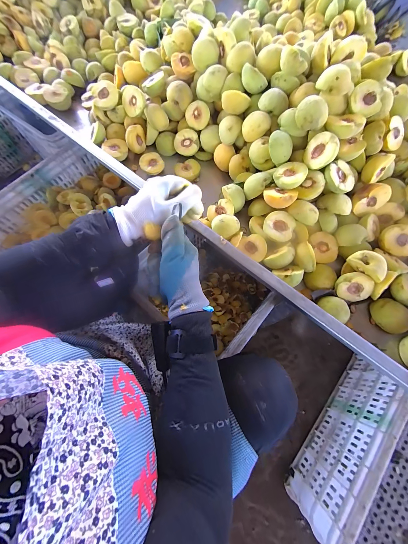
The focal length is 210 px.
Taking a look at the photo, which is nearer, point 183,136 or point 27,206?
point 183,136

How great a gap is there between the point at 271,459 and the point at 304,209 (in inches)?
29.71

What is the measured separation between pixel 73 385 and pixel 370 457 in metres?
0.626

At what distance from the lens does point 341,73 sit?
0.364m

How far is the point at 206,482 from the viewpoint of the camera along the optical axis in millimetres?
218

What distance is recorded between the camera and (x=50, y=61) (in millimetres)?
636

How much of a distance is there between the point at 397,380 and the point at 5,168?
153.0 centimetres

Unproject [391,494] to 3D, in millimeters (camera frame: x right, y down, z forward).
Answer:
(548, 653, 625)

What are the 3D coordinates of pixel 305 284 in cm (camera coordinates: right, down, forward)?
(19.4, 2.3, 40.7)

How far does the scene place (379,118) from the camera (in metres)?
0.420

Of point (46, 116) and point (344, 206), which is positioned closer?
point (344, 206)

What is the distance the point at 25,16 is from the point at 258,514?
1.689 meters

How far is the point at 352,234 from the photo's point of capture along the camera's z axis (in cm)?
40.5

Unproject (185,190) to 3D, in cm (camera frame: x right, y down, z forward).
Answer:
(-2.8, -12.5, 32.6)

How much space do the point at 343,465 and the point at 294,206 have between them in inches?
24.23

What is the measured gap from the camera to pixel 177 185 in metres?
0.326

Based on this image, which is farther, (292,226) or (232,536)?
(232,536)

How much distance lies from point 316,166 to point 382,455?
0.588 meters

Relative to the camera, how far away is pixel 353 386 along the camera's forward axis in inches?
26.31

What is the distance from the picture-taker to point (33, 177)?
68.2 cm

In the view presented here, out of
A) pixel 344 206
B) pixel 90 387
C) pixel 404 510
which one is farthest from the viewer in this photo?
pixel 404 510

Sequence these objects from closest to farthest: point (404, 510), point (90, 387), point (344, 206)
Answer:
point (90, 387), point (344, 206), point (404, 510)

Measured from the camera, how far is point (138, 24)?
2.189ft
